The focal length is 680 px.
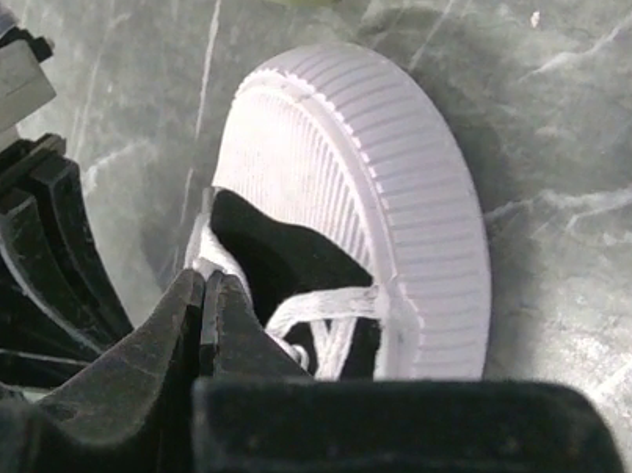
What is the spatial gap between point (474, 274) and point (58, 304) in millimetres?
172

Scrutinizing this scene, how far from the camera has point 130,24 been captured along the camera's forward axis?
1.131 feet

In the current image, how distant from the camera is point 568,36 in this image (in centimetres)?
16.6

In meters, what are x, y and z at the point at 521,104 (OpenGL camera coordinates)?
(0.051, 0.034, -0.178)

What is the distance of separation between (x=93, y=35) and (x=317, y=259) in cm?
27.3

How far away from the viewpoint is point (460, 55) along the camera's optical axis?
0.19m

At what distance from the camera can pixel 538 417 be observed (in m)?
0.04

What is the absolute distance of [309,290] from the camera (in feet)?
0.62

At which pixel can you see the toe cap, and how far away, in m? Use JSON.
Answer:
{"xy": [378, 193], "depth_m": 0.170}

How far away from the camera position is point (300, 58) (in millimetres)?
191

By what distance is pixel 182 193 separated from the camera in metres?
0.32

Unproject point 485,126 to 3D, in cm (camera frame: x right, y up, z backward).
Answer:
(4.5, 3.0, -18.7)

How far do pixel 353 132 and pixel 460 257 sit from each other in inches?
1.63

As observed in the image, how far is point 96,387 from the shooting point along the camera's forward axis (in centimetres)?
8.3

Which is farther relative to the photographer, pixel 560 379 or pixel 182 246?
pixel 182 246

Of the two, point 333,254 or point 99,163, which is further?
point 99,163

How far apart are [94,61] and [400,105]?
269 millimetres

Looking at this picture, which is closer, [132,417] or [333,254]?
[132,417]
